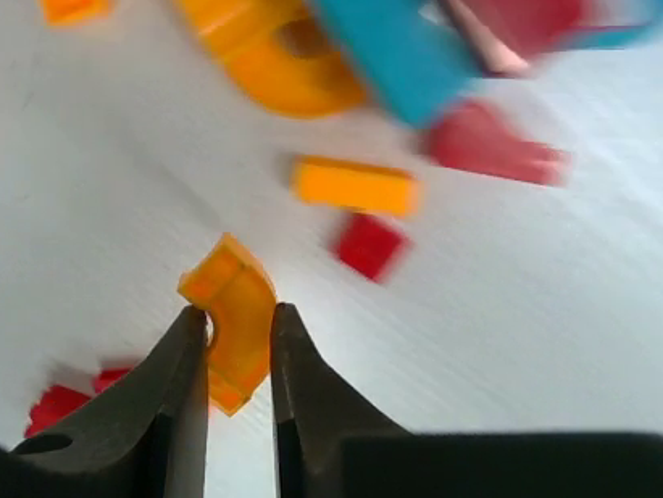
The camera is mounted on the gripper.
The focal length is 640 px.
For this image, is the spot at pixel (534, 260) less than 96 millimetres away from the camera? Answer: nope
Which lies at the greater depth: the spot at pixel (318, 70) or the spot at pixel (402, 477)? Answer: the spot at pixel (318, 70)
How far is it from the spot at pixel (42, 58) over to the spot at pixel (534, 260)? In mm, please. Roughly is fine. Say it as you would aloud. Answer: one hundred fifty-three millimetres
